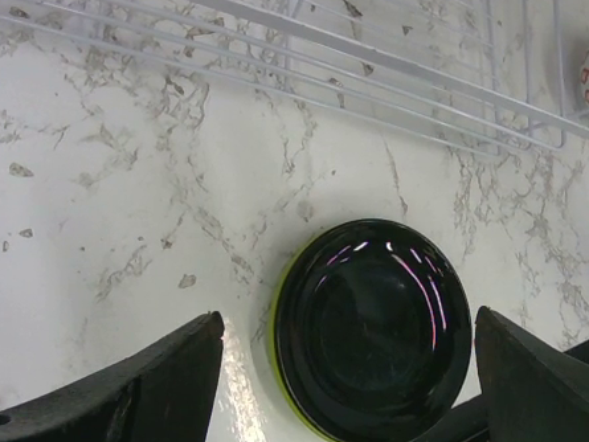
The lime-green plate at column 282, row 379 lies at a distance from the surface at column 568, row 295 of about thirty centimetres.
In the depth comparison of the surface at column 113, row 180 and the surface at column 568, row 295, the closer one is the surface at column 113, row 180.
Judging by eye, the lime-green plate at column 282, row 379 is thirty centimetres from the camera.
Looking at the black plate at column 372, row 330 and the surface at column 28, row 356, the camera sits closer to the surface at column 28, row 356.
